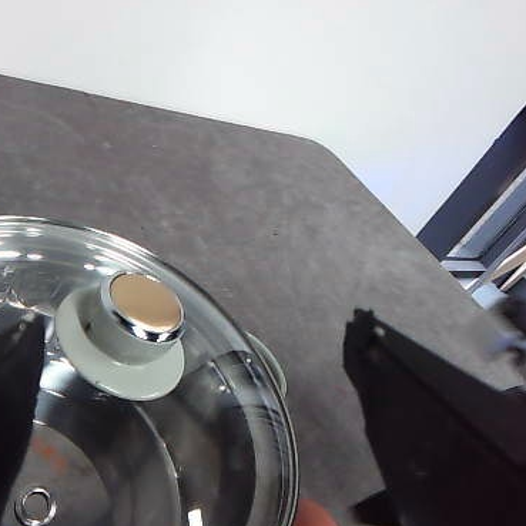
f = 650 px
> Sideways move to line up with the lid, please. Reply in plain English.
The left-right offset of the lid with respect to the end effector is 2.3 centimetres left.
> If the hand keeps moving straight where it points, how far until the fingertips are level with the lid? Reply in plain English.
Counting only the direction the gripper points, the lid is ahead of the jaw tips by 24.0 centimetres.
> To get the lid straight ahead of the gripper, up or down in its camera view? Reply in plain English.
From the wrist cam's viewpoint, getting the tool on the lid means going down.
